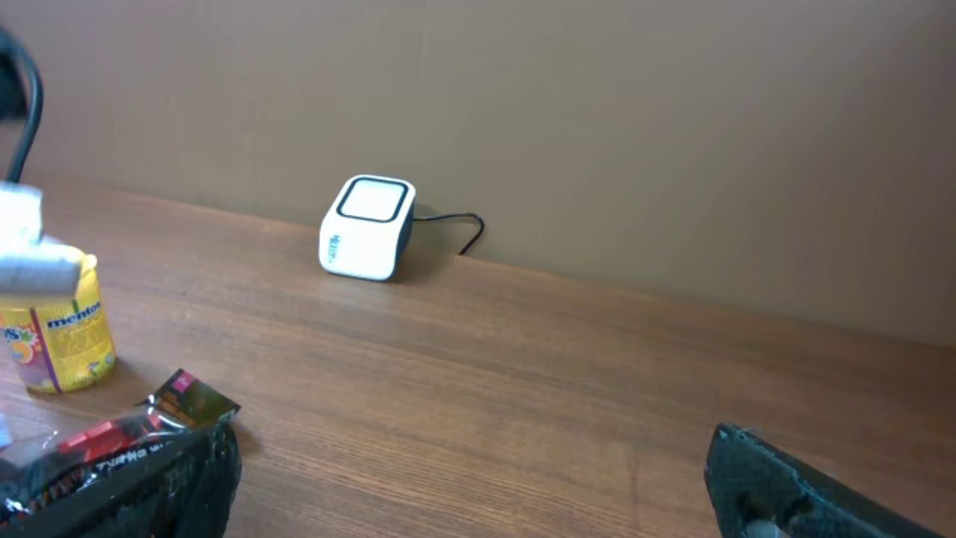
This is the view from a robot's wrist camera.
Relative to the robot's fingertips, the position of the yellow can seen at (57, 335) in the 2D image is higher.
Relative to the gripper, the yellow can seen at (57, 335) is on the left.
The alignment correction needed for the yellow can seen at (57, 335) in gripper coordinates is 282 millimeters left and 105 millimeters down.
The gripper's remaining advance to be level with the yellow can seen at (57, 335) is 201 millimeters.
